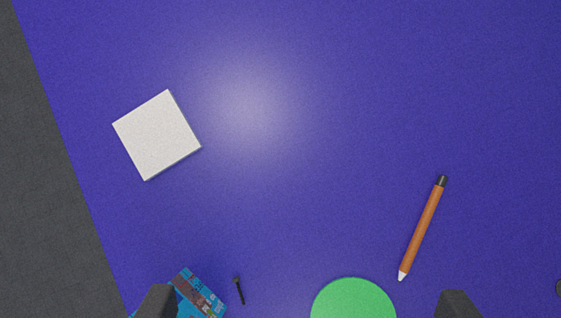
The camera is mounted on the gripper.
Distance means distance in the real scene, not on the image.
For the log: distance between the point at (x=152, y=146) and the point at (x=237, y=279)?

0.184 m

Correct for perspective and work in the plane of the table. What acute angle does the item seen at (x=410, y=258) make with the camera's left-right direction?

67 deg

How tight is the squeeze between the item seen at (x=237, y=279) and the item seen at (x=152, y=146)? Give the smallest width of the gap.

0.151 m

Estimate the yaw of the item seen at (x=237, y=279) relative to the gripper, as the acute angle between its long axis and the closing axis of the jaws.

71 deg

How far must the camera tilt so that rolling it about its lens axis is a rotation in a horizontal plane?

4 deg

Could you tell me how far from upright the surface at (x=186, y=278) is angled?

0 deg

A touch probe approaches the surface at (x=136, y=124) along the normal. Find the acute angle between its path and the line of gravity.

0 deg

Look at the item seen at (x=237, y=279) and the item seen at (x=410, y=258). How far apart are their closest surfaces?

0.175 m

